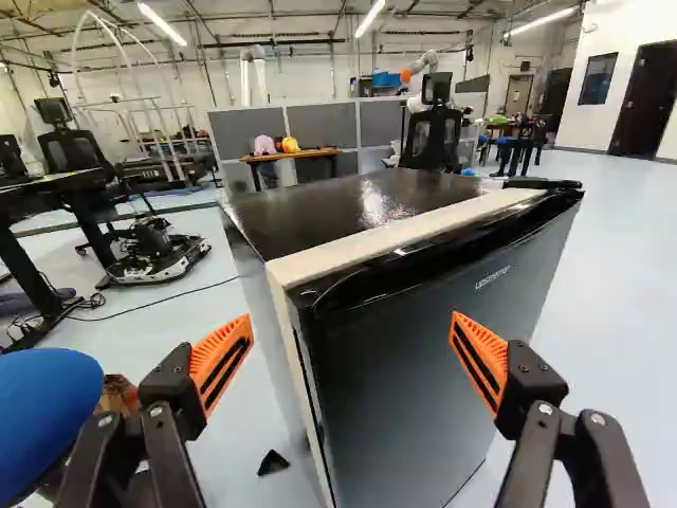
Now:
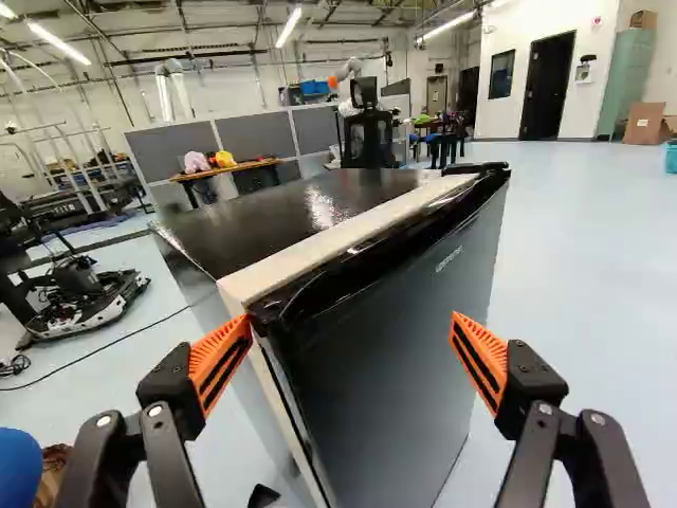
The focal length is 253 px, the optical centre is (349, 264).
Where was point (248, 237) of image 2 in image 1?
[299, 225]
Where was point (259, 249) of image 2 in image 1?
[307, 237]
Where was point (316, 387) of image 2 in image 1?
[338, 376]
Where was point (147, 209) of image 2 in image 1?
[218, 183]
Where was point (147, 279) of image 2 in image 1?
[209, 246]
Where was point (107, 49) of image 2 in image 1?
[201, 31]
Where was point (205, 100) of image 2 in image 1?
[281, 86]
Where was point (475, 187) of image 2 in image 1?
[539, 205]
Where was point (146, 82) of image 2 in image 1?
[231, 65]
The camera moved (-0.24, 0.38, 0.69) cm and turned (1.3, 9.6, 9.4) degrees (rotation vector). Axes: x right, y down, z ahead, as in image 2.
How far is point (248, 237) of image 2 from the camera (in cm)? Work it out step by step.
Same point in image 1: (299, 225)
Lens distortion: small
Corrected for the turn = (299, 225) rotated by (-1.3, -9.6, -9.4) degrees = (248, 242)
Shift in y = 242 - 237 = 5 px, too small to triangulate
Depth ~ 28.0 cm
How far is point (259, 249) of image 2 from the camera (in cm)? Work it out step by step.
Same point in image 1: (307, 237)
Lens distortion: small
Corrected for the turn = (307, 237) rotated by (-1.3, -9.6, -9.4) degrees = (258, 253)
Shift in y = 253 - 249 = 4 px, too small to triangulate
Depth ~ 24.7 cm
